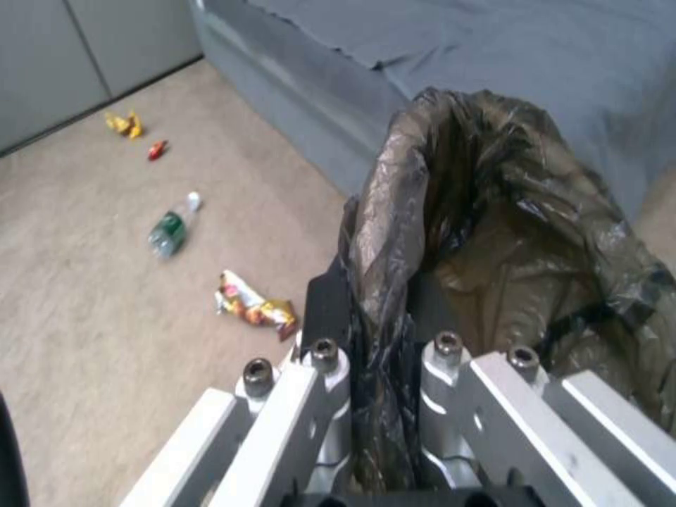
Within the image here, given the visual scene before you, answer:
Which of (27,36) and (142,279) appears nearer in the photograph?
(142,279)

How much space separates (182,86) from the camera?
4.476 ft

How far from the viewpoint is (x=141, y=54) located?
4.514 feet

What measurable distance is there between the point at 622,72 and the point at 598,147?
0.415 ft

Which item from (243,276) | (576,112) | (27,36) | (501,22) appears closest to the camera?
(576,112)

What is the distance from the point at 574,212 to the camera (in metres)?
0.173

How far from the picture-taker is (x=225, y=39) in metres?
1.019

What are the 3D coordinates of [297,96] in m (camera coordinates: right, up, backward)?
(-0.087, 0.270, -0.768)

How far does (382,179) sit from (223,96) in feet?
4.216

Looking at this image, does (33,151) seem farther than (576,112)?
Yes

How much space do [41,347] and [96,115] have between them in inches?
34.08

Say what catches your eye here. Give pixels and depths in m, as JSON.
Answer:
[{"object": "snack wrapper", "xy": [254, 308], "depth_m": 0.699}, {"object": "dark liner bag", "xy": [493, 232], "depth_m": 0.197}]

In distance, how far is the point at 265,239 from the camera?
2.692ft

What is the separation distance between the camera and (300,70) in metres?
0.680

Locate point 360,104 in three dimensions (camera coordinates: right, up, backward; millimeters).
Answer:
(37, 180, -539)

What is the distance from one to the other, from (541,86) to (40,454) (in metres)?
0.907

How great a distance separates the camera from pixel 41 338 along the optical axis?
74.6cm

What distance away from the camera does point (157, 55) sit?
1412 millimetres
